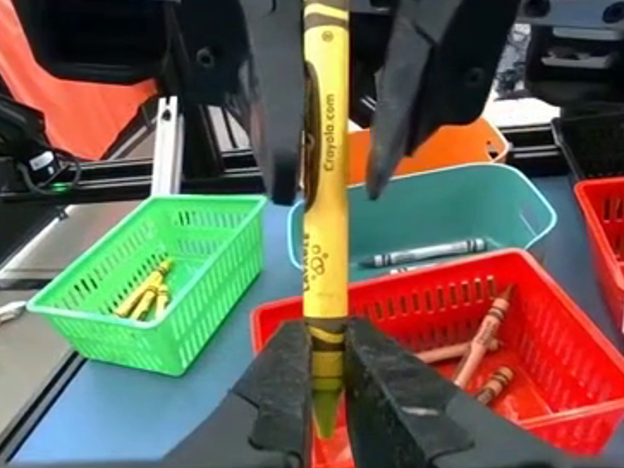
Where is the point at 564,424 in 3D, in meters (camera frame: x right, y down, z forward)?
(0.096, 0.073, 0.217)

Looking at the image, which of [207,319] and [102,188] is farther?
[102,188]

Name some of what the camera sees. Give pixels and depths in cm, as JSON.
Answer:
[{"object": "teal tray", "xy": [463, 226], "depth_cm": 41.1}, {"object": "yellow crayon", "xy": [322, 157], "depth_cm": 10.7}, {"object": "red basket", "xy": [549, 339], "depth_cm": 27.8}, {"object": "green basket", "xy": [153, 270], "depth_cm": 45.0}]

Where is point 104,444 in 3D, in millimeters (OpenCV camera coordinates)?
(-124, 125, 318)

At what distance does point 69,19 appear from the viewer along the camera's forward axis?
0.524 ft

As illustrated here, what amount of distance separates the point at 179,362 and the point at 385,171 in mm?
245

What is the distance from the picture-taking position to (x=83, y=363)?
1.256 ft

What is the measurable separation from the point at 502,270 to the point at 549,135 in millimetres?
256

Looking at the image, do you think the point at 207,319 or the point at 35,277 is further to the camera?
the point at 35,277

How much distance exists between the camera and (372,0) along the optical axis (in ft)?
0.508

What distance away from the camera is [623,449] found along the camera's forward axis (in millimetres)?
260

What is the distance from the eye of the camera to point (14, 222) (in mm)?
2300

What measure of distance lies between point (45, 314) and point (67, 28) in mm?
234

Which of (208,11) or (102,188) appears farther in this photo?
(102,188)

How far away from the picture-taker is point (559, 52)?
0.558 ft

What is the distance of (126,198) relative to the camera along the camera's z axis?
2.024 ft

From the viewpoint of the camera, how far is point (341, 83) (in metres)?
0.107

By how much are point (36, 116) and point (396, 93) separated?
58.6cm
